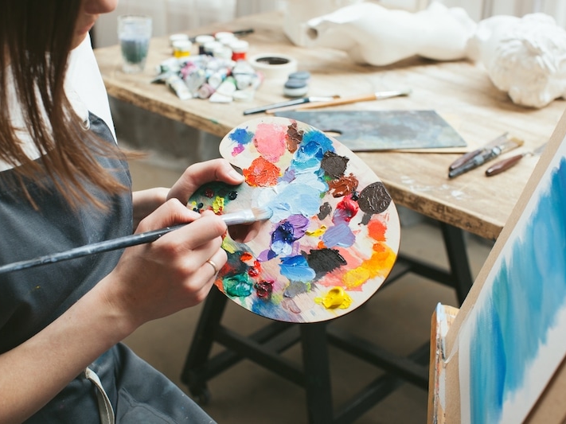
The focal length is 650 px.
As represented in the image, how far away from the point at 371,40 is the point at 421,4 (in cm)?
79

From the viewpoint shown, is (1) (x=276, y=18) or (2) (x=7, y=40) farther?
(1) (x=276, y=18)

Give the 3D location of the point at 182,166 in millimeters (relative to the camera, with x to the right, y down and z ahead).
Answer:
(-486, -220, 3143)

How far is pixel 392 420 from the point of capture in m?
1.76

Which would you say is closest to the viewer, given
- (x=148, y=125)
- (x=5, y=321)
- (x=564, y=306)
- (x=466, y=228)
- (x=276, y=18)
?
(x=564, y=306)

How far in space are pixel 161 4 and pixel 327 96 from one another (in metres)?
1.75

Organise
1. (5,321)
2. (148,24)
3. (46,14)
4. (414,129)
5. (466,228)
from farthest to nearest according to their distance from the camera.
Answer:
1. (148,24)
2. (414,129)
3. (466,228)
4. (5,321)
5. (46,14)

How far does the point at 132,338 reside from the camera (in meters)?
2.06

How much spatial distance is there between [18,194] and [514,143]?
3.01 feet

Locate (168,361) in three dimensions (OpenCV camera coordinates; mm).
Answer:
(-345, 451, 1953)

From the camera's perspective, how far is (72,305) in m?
0.84

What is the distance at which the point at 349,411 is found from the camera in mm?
1557

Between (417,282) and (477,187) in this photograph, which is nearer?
(477,187)

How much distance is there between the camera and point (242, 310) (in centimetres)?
221

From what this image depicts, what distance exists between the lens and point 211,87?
1494 mm

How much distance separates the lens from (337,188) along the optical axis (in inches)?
37.2

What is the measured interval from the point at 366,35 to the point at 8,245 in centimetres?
115

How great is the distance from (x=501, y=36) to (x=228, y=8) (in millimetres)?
1646

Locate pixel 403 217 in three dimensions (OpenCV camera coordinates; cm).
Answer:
(50, 2, 269)

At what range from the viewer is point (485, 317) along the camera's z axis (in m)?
0.72

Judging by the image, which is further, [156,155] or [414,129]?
[156,155]

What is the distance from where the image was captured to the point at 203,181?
3.12ft

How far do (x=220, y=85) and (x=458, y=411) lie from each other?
39.2 inches
